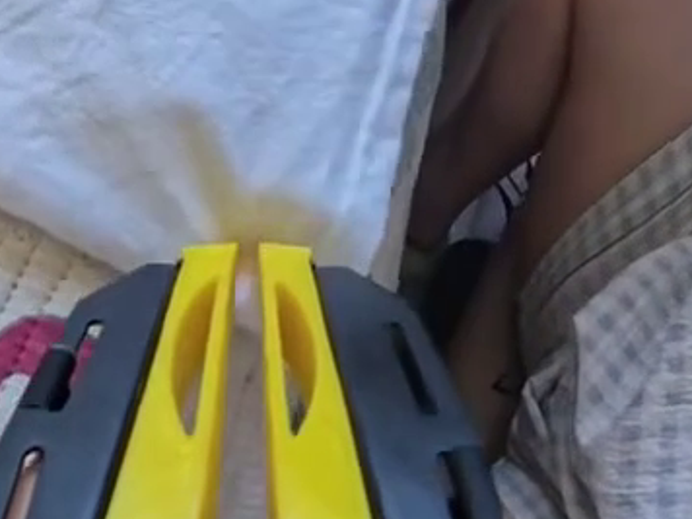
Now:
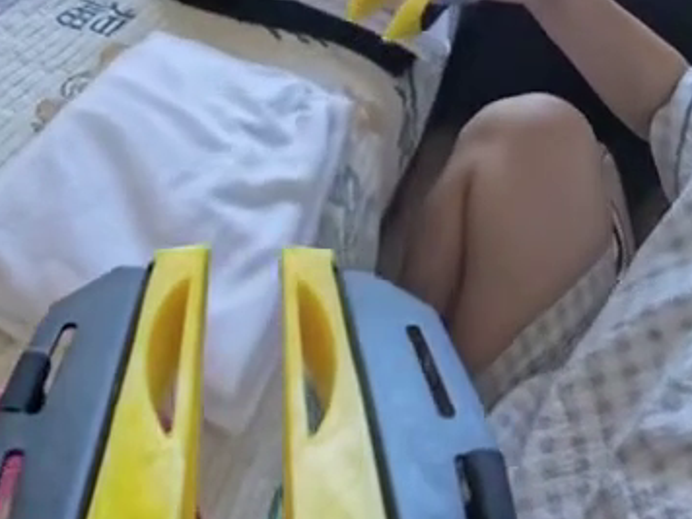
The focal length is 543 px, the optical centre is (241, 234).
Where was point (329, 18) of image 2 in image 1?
out of view
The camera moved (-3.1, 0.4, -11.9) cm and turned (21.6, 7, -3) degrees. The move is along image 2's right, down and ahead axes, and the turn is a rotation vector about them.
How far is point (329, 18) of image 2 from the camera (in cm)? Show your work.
Same point in image 1: out of view, so can't triangulate
Depth ~ 58.9 cm
